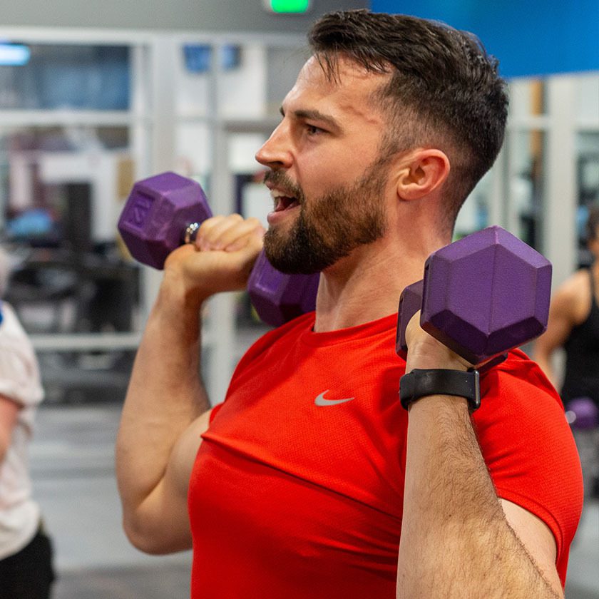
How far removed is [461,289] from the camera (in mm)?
1043

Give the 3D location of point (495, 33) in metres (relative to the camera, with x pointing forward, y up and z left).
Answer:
(2.52, 0.69, -0.51)

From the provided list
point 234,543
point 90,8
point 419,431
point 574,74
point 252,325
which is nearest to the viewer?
point 419,431

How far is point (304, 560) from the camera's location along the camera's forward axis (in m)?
1.24

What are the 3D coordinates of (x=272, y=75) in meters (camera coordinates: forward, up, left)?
(6.87, 1.58, 0.19)

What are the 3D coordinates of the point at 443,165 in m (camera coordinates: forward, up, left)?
(1.34, 0.18, -0.20)

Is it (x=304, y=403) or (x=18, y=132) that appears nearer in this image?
(x=304, y=403)

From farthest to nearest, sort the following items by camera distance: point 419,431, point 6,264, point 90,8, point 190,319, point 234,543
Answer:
point 90,8, point 6,264, point 190,319, point 234,543, point 419,431

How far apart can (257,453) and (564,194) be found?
227 inches

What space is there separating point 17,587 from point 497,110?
1639 mm

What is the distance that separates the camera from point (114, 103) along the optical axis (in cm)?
688

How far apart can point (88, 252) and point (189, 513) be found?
5729 mm

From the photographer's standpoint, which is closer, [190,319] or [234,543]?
[234,543]

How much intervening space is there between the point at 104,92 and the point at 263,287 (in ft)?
18.0

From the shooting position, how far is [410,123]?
4.38 feet

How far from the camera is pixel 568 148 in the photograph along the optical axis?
6699 mm

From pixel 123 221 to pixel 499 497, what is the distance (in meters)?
1.01

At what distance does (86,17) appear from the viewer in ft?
18.6

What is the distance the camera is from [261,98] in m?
7.07

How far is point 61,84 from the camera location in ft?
21.6

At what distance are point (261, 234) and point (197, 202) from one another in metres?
0.15

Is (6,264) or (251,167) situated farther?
(251,167)

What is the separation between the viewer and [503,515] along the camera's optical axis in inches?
40.4
